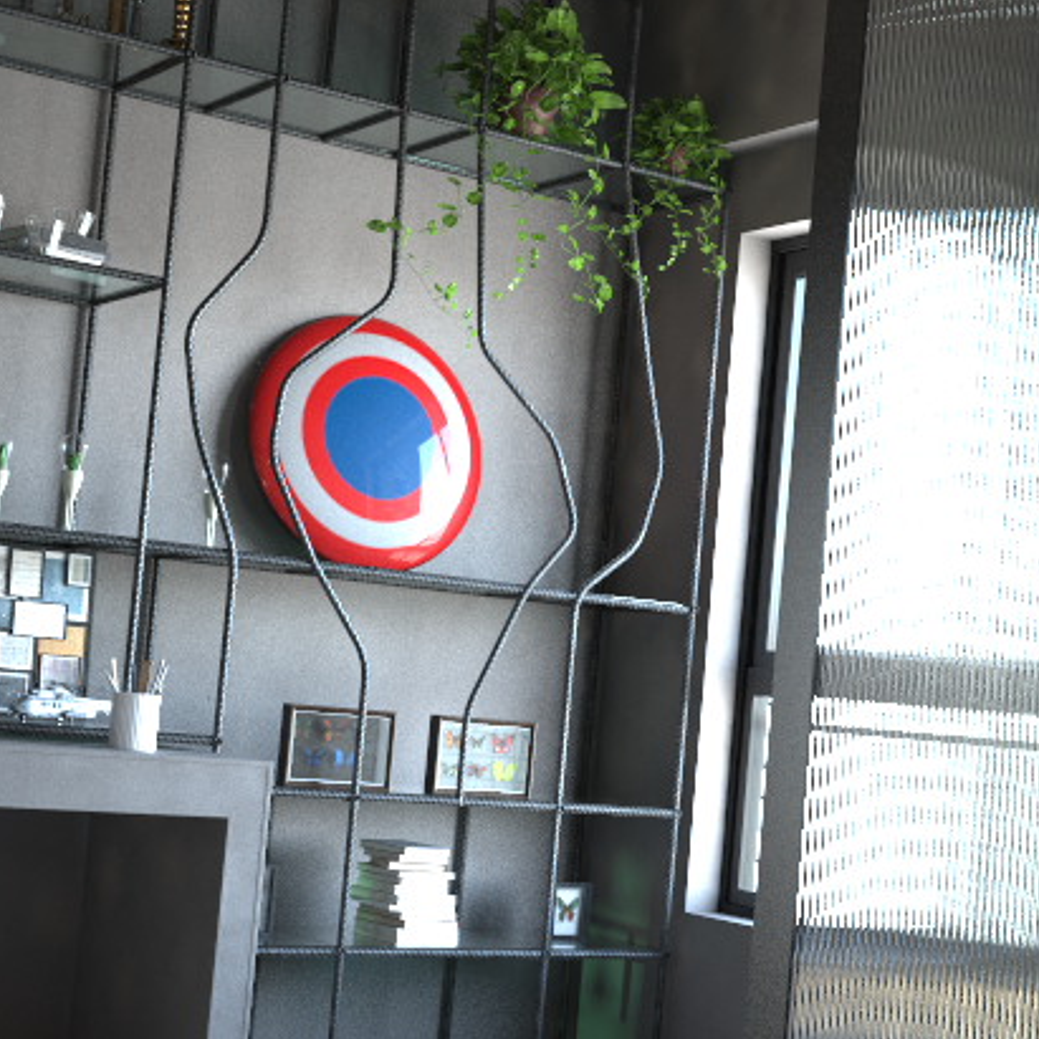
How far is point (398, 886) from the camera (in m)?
6.089
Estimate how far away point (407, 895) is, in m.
6.080
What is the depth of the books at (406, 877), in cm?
610.3
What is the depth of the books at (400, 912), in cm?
609.3
